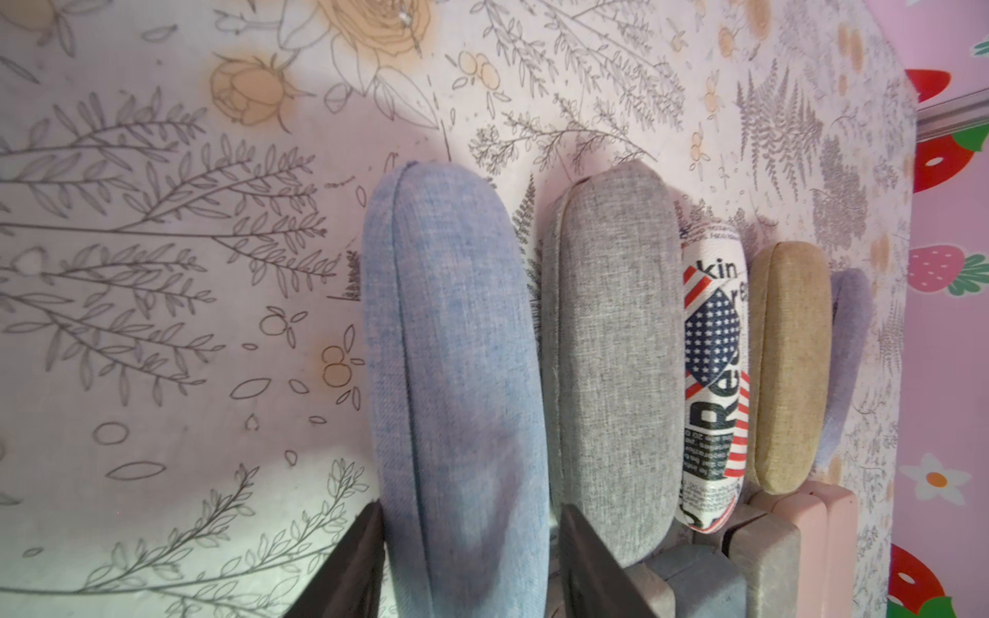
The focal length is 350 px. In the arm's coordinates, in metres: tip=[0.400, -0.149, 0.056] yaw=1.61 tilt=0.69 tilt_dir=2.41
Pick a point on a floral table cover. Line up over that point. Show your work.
Floral table cover: pixel (204, 130)
Going straight down, the gripper lands at: (424, 459)
Error right in the image ≈ -0.067 m
Error up in the image ≈ 0.102 m
Image right, in the arm's axes = (cos(yaw), sin(yaw)) = (cos(1.61), sin(1.61)) = (-0.039, 0.999)
Image up, in the arm's axes = (-sin(yaw), cos(yaw)) = (-0.999, -0.039)
Move = error right × image right + error up × image up = -0.067 × (-0.039, 0.999) + 0.102 × (-0.999, -0.039) = (-0.099, -0.071) m
New position = tip + move = (0.400, -0.149) + (-0.099, -0.071) = (0.301, -0.220) m
Length of the move = √((-0.099)² + (-0.071)²) = 0.122 m
Already lined up (within 0.02 m)? 0.122 ≥ 0.02, so no
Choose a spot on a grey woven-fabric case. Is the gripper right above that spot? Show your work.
Grey woven-fabric case: pixel (613, 271)
Going straight down, the gripper lands at: (424, 459)
Error right in the image ≈ 0.066 m
Error up in the image ≈ 0.069 m
Image right, in the arm's axes = (cos(yaw), sin(yaw)) = (cos(1.61), sin(1.61)) = (-0.039, 0.999)
Image up, in the arm's axes = (-sin(yaw), cos(yaw)) = (-0.999, -0.039)
Move = error right × image right + error up × image up = 0.066 × (-0.039, 0.999) + 0.069 × (-0.999, -0.039) = (-0.072, 0.063) m
New position = tip + move = (0.400, -0.149) + (-0.072, 0.063) = (0.328, -0.086) m
Length of the move = √((-0.072)² + 0.063²) = 0.096 m
Lined up (within 0.02 m)? 0.096 ≥ 0.02, so no
